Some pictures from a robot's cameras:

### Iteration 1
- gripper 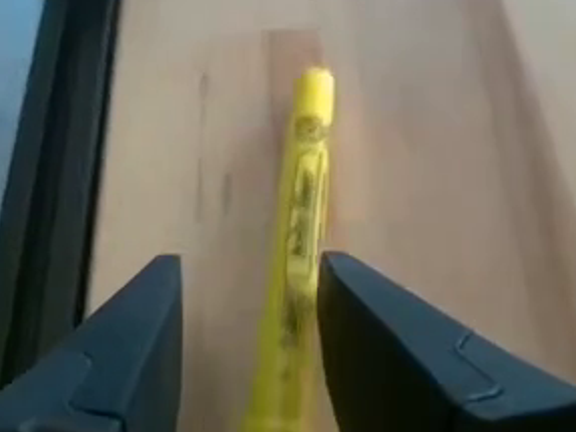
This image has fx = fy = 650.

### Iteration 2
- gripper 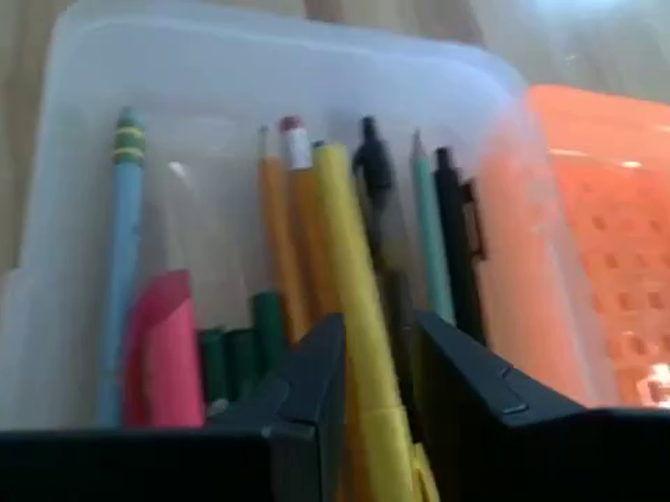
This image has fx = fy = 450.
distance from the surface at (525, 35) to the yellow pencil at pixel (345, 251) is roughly 18 cm
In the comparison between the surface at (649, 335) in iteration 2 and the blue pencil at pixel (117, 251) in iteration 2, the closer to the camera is the blue pencil at pixel (117, 251) in iteration 2.
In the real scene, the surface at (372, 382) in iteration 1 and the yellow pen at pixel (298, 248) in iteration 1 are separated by 4 cm, point to point.
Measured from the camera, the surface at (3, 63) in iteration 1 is 122 cm away.
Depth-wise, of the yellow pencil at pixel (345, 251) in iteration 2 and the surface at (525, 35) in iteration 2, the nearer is the yellow pencil at pixel (345, 251) in iteration 2.
